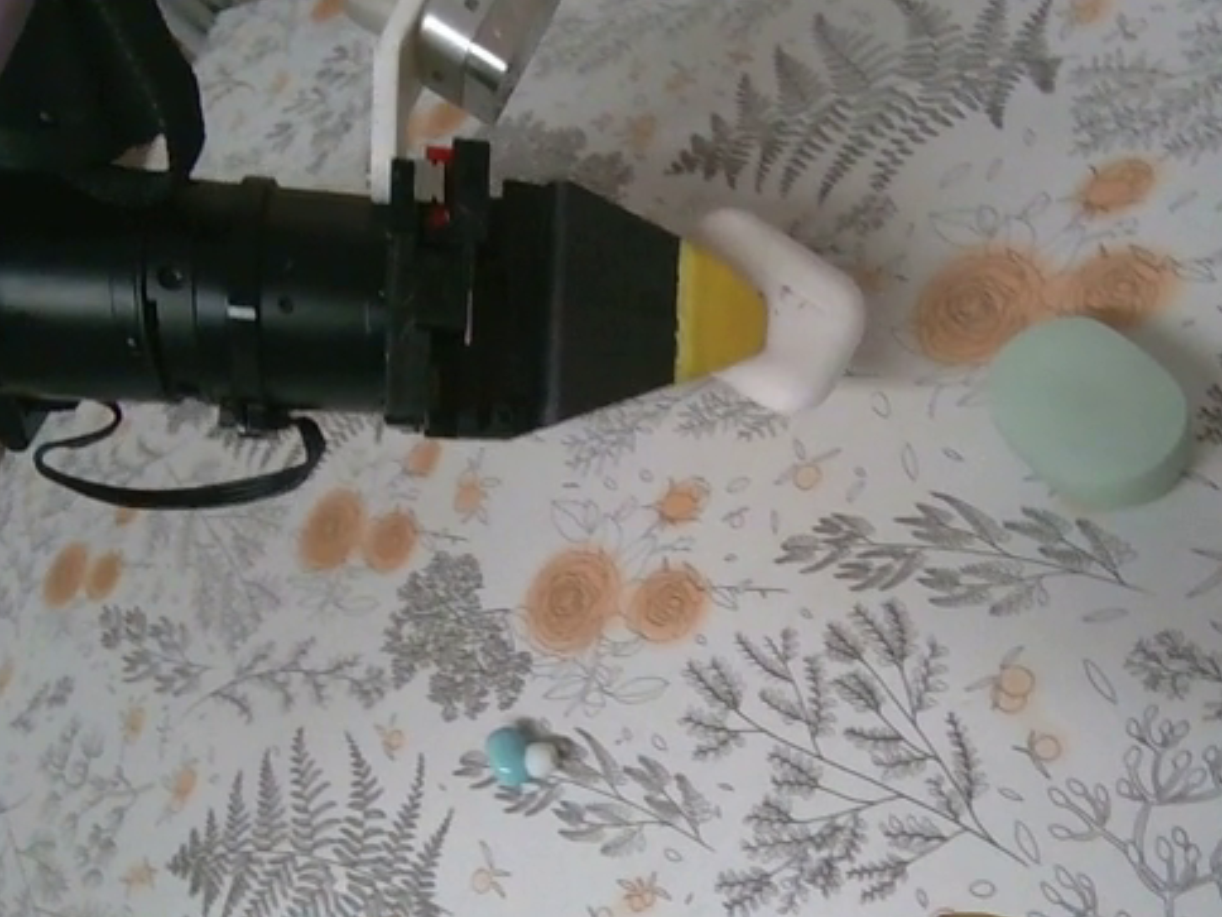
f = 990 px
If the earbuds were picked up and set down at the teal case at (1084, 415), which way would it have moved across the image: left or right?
right
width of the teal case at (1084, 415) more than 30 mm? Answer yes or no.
yes
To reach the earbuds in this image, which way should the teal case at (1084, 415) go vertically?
down
